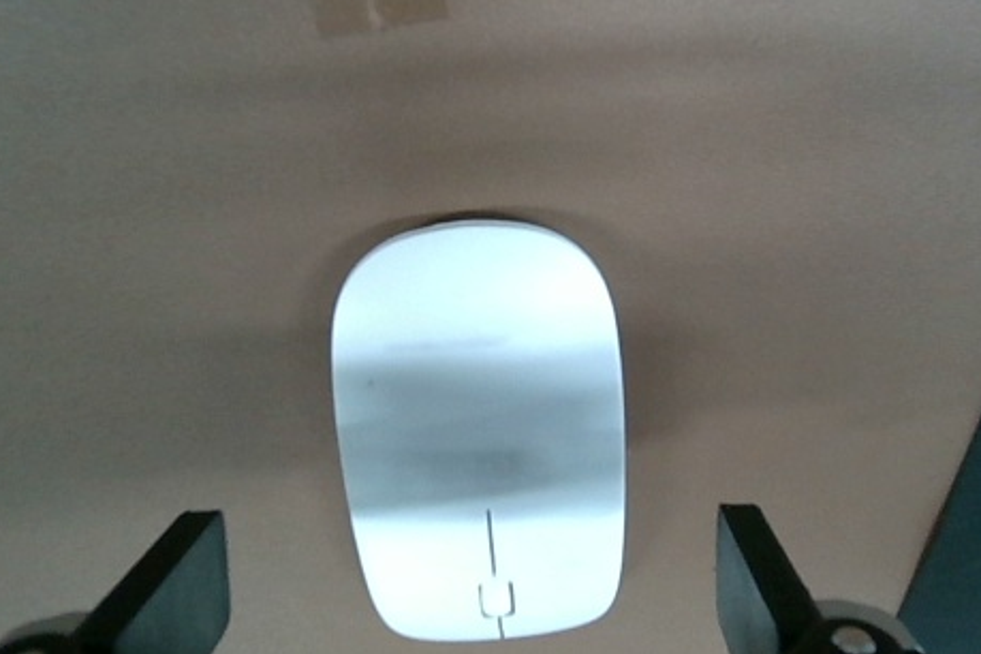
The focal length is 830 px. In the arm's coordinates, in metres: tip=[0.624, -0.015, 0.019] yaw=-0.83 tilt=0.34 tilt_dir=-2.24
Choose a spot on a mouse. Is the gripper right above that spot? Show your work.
Mouse: pixel (481, 426)
Where the gripper would land: (475, 474)
Gap right in the image ≈ 0.002 m
Gap up in the image ≈ 0.011 m
Image right, in the arm's axes = (cos(yaw), sin(yaw)) = (cos(-0.83), sin(-0.83)) = (0.675, -0.738)
Image up, in the arm's axes = (-sin(yaw), cos(yaw)) = (0.738, 0.675)
Move = gap right × image right + gap up × image up = 0.002 × (0.675, -0.738) + 0.011 × (0.738, 0.675) = (0.009, 0.006) m
Target = tip + move = (0.624, -0.015) + (0.009, 0.006) = (0.633, -0.009) m
Distance to move = √(0.009² + 0.006²) = 0.011 m
Lined up (within 0.02 m)? 0.011 < 0.02, so yes
